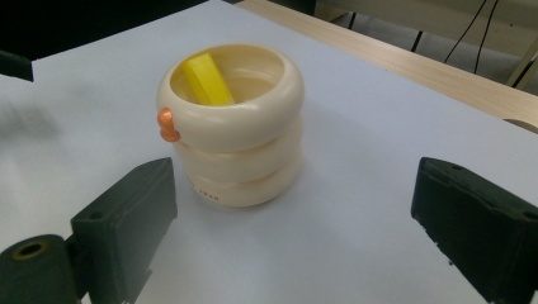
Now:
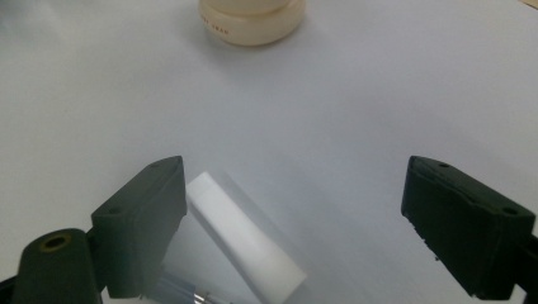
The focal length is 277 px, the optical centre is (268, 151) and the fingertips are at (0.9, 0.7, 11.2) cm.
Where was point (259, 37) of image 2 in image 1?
[256, 199]
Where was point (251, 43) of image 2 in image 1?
[248, 205]
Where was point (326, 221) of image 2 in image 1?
out of view
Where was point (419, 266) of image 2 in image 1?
out of view
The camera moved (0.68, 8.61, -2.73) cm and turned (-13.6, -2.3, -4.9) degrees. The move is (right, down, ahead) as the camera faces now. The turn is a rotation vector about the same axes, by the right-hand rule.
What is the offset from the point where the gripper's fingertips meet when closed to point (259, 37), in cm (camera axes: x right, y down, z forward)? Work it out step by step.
Match in image 1: (256, 199)
Lens distortion: small
Without the rotation = (256, 199) rotated by (13.6, 2.3, 4.9) degrees = (266, 132)
Disparity in y = 132 − 37 = 95 px
Pixels from centre = 132 − 151 = -19 px
Depth = (focal length × move down − pixels from centre × move ahead) / disparity = (277 × 8.61 − (-19) × (-2.73)) / 95 = (2384.97 − 51.87) / 95 = 2333.1 / 95 = 24.6 cm
Right of the camera = (x − centre x) × depth / focal length = (259 − 268) × 24.6 / 277 = -0.8 cm
Down from the camera = (y − centre y) × depth / focal length = (37 − 151) × 24.6 / 277 = -10.1 cm
Offset = (right, down, depth) − fingertips = (-0.8, -10.1, 24.6) − (0.9, 0.7, 11.2) = (-1.7, -10.8, 13.4) cm
Would closing now pinch that exact spot? no
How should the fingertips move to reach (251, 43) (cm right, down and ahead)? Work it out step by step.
Match in image 1: (248, 205)
Lens distortion: small
Without the rotation = (248, 205) rotated by (13.6, 2.3, 4.9) degrees = (258, 137)
Disparity in y = 137 − 43 = 94 px
Pixels from centre = 137 − 151 = -14 px
Depth = (focal length × move down − pixels from centre × move ahead) / disparity = (277 × 8.61 − (-14) × (-2.73)) / 94 = (2384.97 − 38.22) / 94 = 2346.75 / 94 = 25.0 cm
Right of the camera = (x − centre x) × depth / focal length = (251 − 268) × 25.0 / 277 = -1.5 cm
Down from the camera = (y − centre y) × depth / focal length = (43 − 151) × 25.0 / 277 = -9.7 cm
Offset = (right, down, depth) − fingertips = (-1.5, -9.7, 25.0) − (0.9, 0.7, 11.2) = (-2.4, -10.4, 13.8) cm
Would closing now pinch that exact spot? no
